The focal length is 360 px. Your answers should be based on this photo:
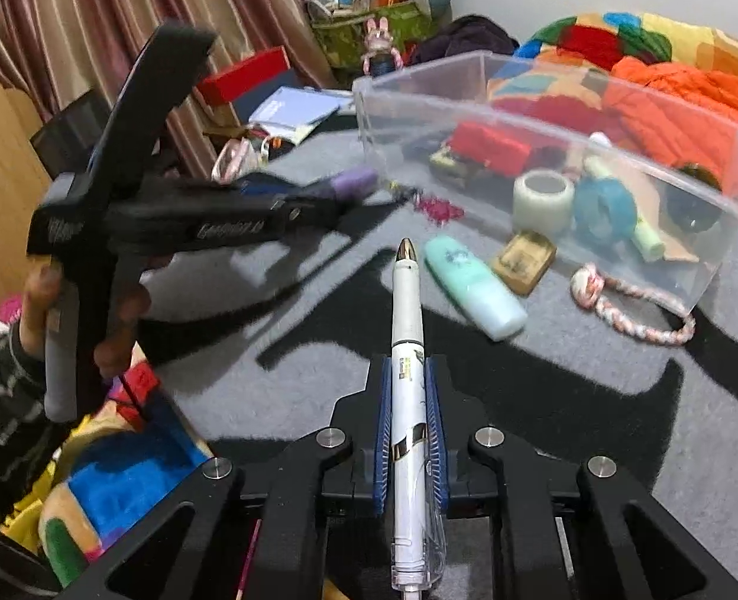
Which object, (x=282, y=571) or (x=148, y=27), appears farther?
(x=148, y=27)

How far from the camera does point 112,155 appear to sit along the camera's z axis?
0.11 metres

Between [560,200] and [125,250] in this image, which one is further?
[560,200]

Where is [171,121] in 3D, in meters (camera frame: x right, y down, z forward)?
(-0.979, -0.834, 1.429)

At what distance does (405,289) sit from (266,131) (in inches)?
34.17

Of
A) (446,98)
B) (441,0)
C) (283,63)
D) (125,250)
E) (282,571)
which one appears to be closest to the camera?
(282,571)

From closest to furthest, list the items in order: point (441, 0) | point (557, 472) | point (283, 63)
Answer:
point (557, 472) → point (283, 63) → point (441, 0)

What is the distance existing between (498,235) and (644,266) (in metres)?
0.09

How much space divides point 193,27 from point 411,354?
159mm

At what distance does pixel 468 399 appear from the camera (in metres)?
0.10

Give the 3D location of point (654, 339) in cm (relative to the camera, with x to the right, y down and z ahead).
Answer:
(13.7, 2.2, 13.7)

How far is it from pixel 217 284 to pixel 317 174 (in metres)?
0.13

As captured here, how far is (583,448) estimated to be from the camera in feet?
0.39

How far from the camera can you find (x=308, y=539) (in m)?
0.06

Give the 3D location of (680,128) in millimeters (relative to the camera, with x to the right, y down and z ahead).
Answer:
(237, -129, 179)

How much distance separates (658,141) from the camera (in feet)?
0.66

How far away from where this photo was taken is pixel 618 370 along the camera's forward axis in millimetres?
136

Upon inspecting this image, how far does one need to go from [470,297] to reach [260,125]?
2.938ft

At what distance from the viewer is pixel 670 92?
0.34m

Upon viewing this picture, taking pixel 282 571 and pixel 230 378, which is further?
pixel 230 378

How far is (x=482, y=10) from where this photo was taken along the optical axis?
1.33 meters

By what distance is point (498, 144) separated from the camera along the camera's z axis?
0.565ft

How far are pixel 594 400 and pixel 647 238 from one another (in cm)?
8.2
